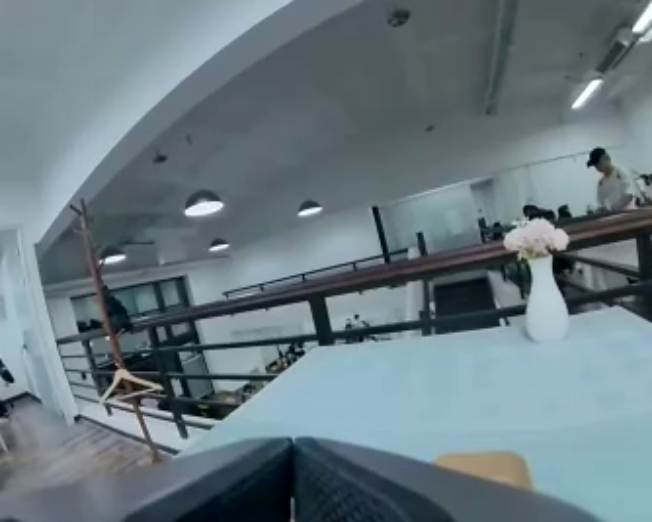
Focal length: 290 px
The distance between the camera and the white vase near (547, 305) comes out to 61 cm.
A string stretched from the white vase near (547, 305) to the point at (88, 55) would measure 326 cm.
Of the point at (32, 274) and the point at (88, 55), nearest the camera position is the point at (88, 55).
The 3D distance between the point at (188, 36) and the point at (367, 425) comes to 186 cm.
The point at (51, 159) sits 217 cm from the camera.
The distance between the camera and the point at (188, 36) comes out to 127 cm.
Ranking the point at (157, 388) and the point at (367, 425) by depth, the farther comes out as the point at (157, 388).
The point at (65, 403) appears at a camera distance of 229 cm.
